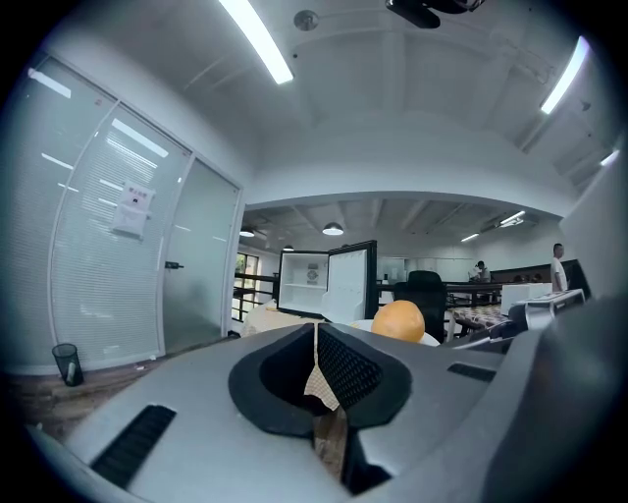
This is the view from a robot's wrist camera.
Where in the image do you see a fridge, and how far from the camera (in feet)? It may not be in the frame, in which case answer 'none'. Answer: [304, 286], 3.8 ft
